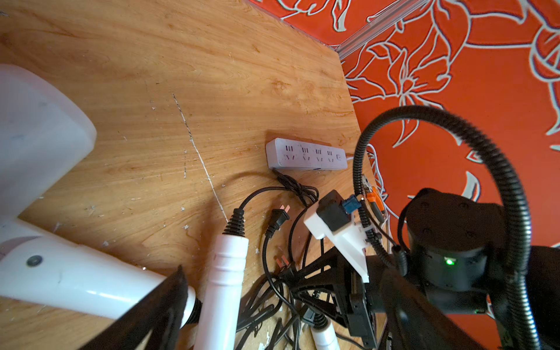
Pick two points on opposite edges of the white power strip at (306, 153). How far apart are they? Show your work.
Actual size: about 4.8 cm
Edges: (306, 169), (307, 142)
Size in the image = sqrt((307 - 306)^2 + (169 - 142)^2) = 27 px
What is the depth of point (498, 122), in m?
0.502
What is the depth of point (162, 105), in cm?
22.1
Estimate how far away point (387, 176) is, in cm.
69.5
